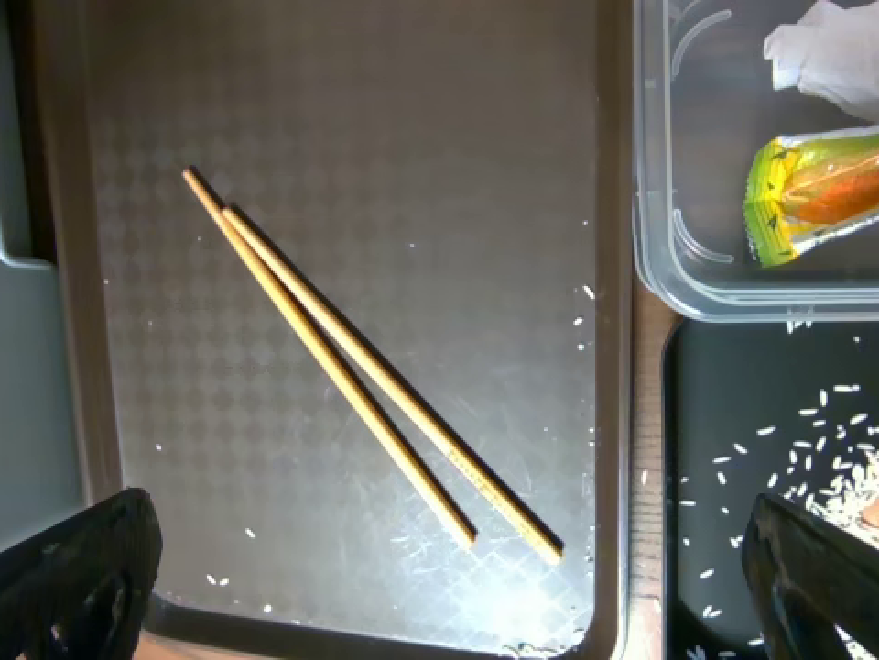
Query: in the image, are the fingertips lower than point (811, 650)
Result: No.
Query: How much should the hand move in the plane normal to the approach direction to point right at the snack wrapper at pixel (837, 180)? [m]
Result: Right by 0.15 metres and up by 0.03 metres.
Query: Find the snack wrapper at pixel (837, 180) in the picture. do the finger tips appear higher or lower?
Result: Lower.
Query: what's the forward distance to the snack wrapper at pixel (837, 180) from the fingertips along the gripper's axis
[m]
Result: 0.15 metres.
